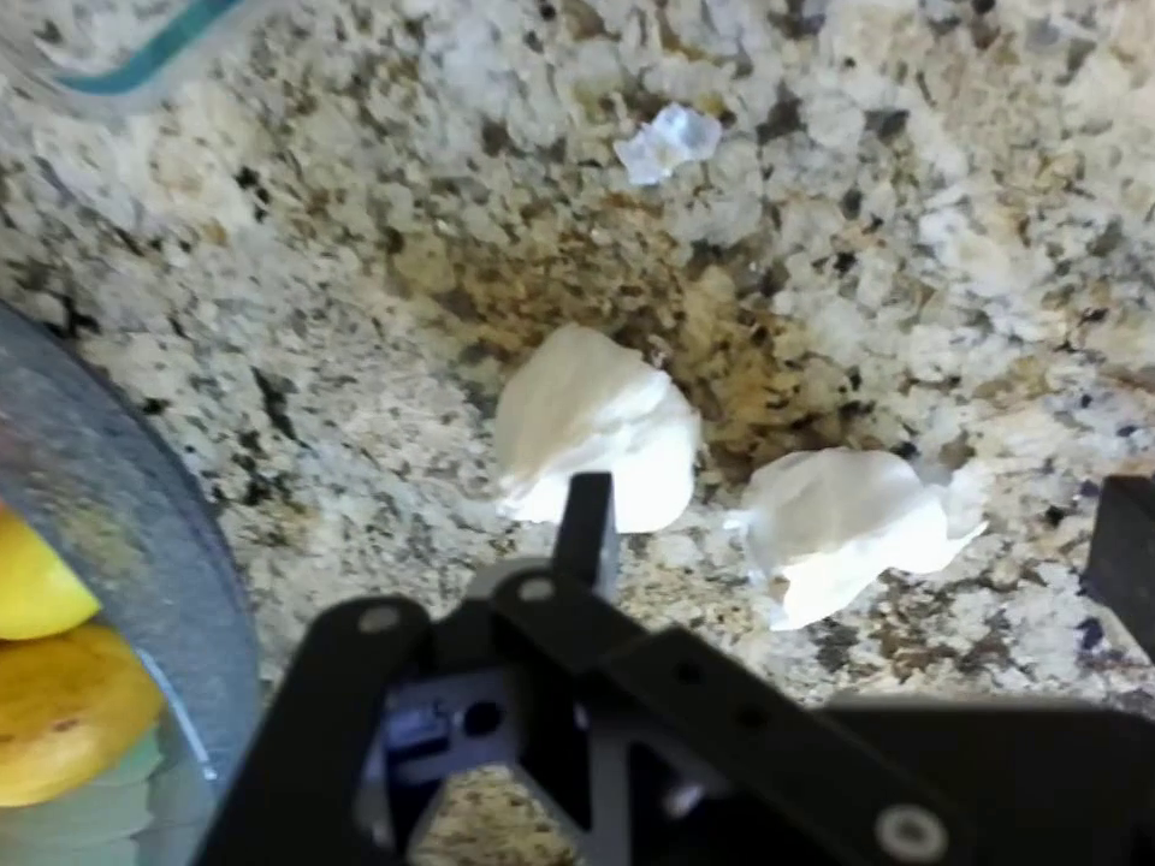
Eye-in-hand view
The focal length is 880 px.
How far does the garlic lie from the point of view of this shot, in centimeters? About 22.6 cm.
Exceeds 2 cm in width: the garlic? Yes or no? Yes.
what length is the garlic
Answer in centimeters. About 7.1 cm.
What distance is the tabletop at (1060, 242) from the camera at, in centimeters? About 21.4 cm.
